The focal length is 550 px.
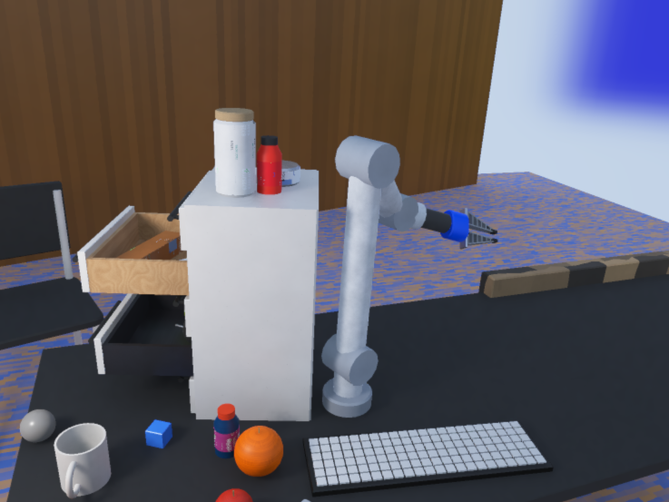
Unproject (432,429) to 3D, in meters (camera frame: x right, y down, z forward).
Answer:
(0.187, 0.342, 1.043)

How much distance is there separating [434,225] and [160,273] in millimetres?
593

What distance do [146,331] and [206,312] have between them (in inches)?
10.72

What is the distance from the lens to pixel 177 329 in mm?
1195

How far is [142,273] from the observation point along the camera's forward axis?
963 mm

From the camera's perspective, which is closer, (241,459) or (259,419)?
(241,459)

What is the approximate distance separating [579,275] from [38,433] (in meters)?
1.525

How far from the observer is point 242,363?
1024mm

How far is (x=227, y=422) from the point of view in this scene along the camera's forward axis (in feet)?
3.124

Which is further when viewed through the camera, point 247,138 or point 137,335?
point 137,335

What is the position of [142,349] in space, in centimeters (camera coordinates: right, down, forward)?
(-35.7, 18.2, 101.9)

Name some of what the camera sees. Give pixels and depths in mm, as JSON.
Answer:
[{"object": "bottle", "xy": [226, 431], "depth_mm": 952}, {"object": "keyboard", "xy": [420, 457], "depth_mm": 974}, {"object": "ball", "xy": [37, 426], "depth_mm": 966}, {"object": "cube", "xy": [159, 434], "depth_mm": 978}]

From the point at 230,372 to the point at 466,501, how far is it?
1.548 ft

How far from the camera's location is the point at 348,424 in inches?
42.25

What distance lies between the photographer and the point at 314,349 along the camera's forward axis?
4.332 feet

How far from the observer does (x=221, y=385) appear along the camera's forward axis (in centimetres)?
104.0

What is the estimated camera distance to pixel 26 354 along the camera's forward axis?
248.7 centimetres

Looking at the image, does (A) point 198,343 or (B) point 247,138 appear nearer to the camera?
(B) point 247,138
